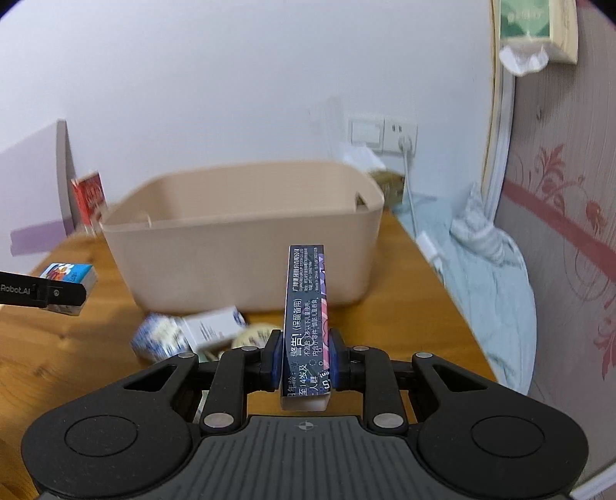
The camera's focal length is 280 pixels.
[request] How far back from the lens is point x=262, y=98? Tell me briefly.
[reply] Approximately 22.3 inches.
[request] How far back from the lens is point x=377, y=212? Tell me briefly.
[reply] Approximately 9.7 inches.
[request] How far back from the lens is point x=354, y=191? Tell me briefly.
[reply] Approximately 14.8 inches.
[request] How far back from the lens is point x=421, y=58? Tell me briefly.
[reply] Approximately 19.8 inches.
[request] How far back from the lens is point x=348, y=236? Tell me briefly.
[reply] Approximately 9.9 inches.
